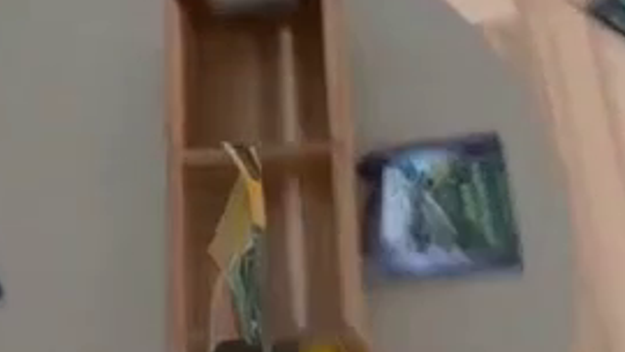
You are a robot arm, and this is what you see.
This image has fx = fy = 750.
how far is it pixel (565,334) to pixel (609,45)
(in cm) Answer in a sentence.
The segment joining pixel (565,334) and pixel (609,45) has a length of 13.8 cm.
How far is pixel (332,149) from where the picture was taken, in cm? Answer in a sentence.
The camera sees pixel (332,149) at a depth of 31.9 cm.
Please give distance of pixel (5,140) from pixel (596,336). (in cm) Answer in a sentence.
The 3D distance between pixel (5,140) and pixel (596,336) comes to 29.5 cm.
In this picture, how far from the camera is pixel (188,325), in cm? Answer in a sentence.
In this image, the depth of pixel (188,325) is roughly 29.9 cm.
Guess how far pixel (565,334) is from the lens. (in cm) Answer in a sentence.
The photo places pixel (565,334) at a depth of 34.5 cm.
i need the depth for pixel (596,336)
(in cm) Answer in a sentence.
The distance between the lens and pixel (596,336) is 34.6 cm.
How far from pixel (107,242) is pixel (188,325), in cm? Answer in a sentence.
The direct distance between pixel (188,325) and pixel (107,242) works out to 8.1 cm.
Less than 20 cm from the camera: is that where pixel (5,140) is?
no
